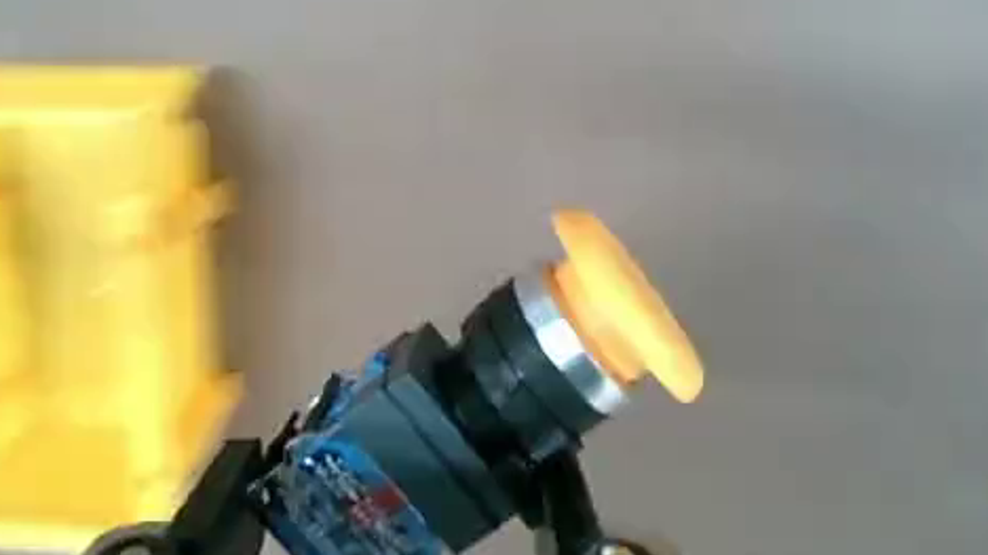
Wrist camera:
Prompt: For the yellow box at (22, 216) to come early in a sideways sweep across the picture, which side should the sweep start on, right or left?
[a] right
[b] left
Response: b

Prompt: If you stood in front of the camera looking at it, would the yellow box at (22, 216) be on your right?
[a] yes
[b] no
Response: a

